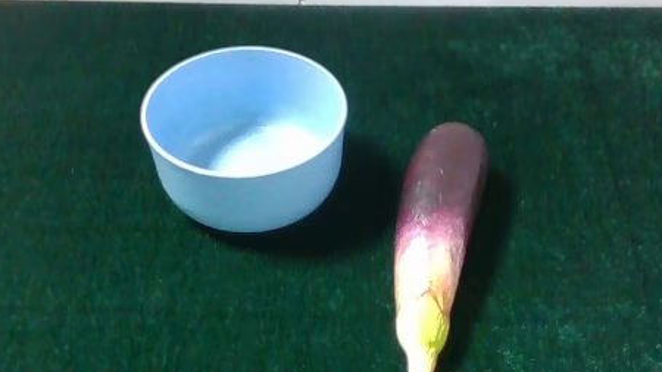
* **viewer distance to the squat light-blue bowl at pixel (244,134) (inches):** 21.5
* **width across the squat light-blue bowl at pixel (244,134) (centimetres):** 10.6
